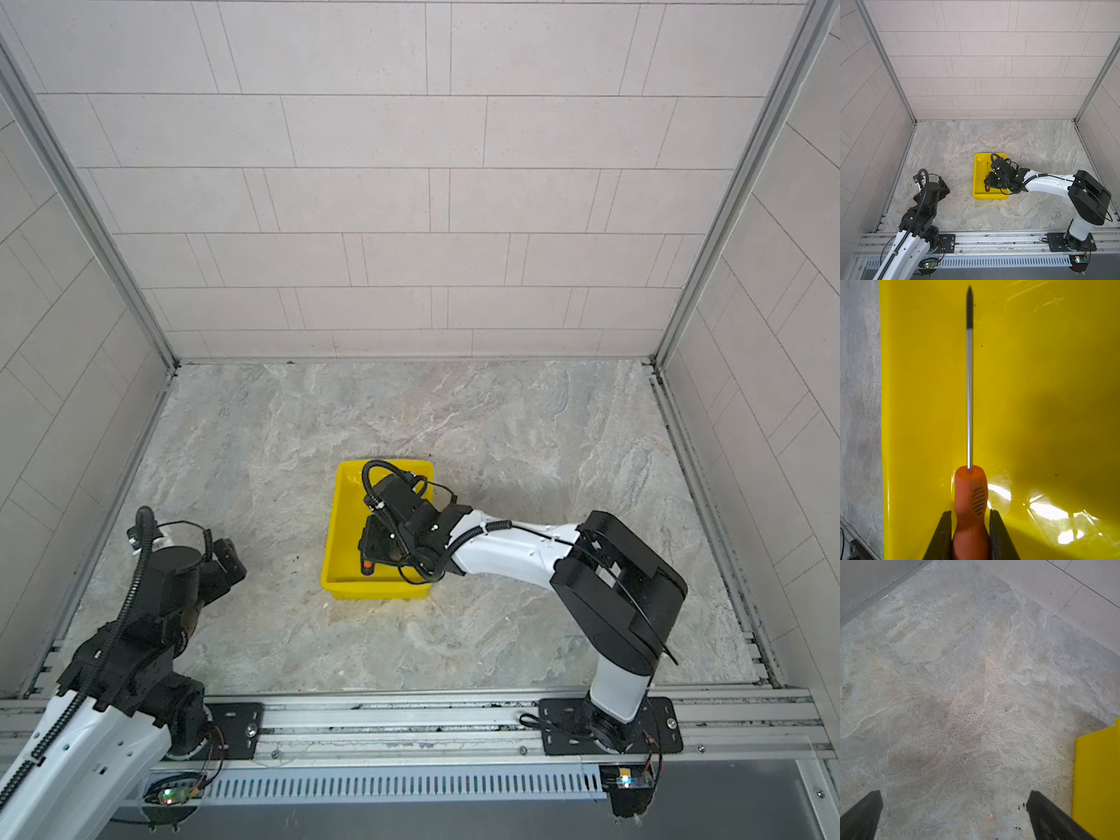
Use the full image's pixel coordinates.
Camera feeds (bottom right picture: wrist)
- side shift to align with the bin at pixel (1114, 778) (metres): right: 0.188
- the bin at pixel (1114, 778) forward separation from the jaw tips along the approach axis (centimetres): 6.6
